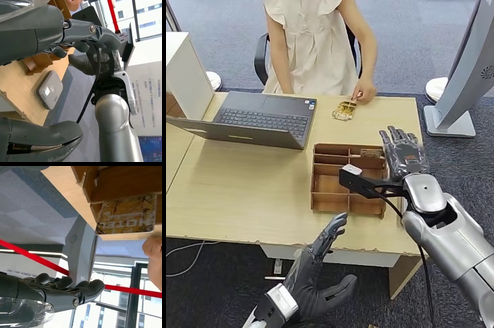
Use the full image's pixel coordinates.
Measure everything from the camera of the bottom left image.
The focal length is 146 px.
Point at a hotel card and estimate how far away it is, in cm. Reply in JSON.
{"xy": [126, 214], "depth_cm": 14.0}
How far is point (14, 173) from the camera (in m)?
1.483
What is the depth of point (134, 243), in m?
2.432
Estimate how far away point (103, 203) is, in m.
0.165
